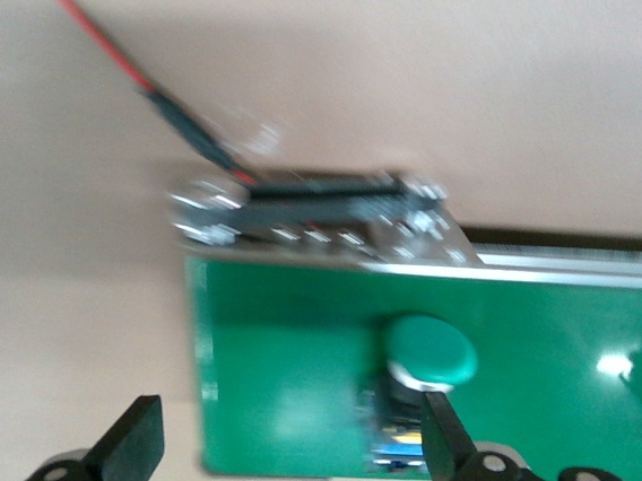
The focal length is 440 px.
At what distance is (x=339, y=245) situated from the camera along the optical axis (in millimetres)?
197

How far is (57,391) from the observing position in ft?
1.043

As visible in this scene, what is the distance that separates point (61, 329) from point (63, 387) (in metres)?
0.056

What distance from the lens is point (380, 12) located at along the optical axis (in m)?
0.206

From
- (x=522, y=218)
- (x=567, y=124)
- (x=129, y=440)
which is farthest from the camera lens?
(x=522, y=218)

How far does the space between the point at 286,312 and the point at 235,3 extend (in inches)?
5.73

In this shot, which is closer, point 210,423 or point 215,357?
point 215,357

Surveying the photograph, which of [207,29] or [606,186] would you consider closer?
[207,29]

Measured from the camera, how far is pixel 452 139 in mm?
237

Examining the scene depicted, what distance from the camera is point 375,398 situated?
219mm

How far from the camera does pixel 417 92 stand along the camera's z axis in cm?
22.4

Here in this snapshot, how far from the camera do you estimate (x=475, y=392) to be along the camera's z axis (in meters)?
0.231

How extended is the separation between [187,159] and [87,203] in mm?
65

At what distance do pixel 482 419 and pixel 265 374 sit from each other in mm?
122

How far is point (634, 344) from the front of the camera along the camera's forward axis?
218 mm

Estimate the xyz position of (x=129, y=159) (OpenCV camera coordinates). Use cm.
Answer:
(-10.4, -4.4, 23.6)

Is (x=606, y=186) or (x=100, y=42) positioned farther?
(x=606, y=186)

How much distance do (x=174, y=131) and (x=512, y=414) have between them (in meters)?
0.239

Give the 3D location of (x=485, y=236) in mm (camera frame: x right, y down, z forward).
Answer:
(101, -2, 267)

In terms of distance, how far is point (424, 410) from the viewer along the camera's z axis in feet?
0.468

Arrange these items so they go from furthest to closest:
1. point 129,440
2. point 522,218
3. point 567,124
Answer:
point 522,218 > point 567,124 > point 129,440

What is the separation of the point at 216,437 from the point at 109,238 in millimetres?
131

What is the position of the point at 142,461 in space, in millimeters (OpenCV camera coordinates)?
(-54, 68, 133)
